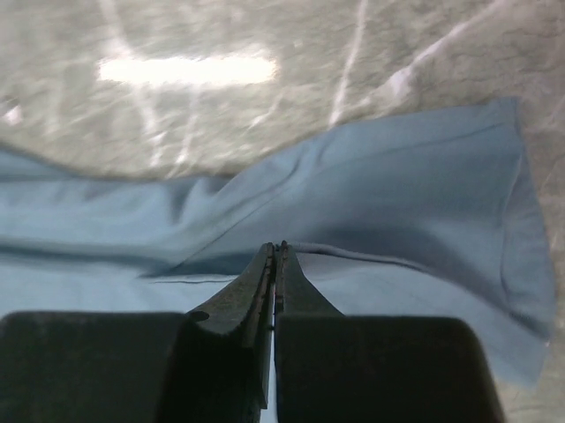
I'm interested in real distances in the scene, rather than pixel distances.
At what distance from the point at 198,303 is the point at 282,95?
151 millimetres

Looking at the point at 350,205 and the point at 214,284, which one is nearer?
the point at 350,205

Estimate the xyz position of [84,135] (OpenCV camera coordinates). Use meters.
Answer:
(-0.127, -0.046, 0.213)

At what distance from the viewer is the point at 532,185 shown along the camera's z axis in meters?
0.18

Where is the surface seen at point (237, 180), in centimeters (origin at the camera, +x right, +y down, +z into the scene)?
(-3.0, -1.7, 20.0)

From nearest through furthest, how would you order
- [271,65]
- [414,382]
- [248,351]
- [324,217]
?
[414,382], [248,351], [271,65], [324,217]

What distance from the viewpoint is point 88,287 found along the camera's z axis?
0.833 feet

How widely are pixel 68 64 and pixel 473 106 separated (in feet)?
0.74

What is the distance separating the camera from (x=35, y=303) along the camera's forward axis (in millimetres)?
267

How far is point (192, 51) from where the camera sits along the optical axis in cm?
18.7

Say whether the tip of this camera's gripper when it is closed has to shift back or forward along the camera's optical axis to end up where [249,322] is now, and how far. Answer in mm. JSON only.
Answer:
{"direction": "back", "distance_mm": 78}

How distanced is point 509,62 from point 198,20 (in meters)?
0.16

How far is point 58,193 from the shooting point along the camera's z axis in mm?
215

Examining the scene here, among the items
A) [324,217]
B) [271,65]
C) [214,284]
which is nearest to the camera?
[271,65]

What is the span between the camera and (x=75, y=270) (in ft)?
0.81

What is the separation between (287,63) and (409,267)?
0.439 ft

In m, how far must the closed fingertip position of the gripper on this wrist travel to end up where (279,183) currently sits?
0.06

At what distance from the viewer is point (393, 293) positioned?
0.702 feet

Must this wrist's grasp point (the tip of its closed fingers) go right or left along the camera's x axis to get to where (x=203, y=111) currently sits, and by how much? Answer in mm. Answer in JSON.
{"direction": "left", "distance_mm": 44}

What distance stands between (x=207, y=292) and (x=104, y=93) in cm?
13.9

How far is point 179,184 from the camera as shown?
0.21m

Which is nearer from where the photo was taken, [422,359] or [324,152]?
[422,359]

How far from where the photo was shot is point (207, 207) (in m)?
0.20

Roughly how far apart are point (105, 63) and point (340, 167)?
146 mm

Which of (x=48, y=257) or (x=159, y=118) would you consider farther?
(x=48, y=257)

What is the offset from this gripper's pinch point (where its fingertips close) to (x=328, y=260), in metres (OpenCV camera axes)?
(0.029, 0.012, 0.059)

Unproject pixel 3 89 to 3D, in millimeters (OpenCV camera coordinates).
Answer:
(-175, -74, 210)
